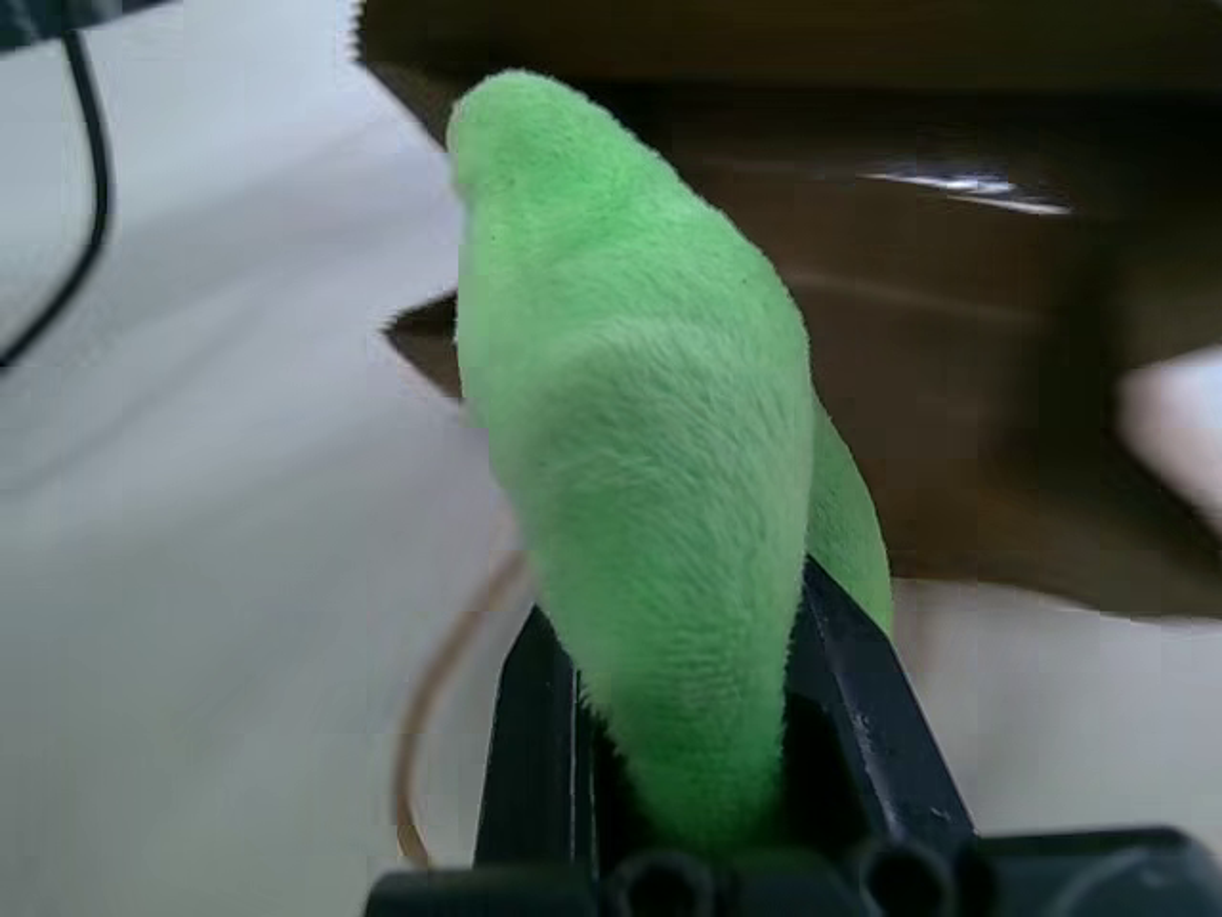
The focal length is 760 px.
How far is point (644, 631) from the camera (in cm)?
5.8
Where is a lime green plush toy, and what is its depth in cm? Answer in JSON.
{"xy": [638, 478], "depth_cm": 5.8}
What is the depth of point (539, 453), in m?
0.061
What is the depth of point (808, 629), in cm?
6.9
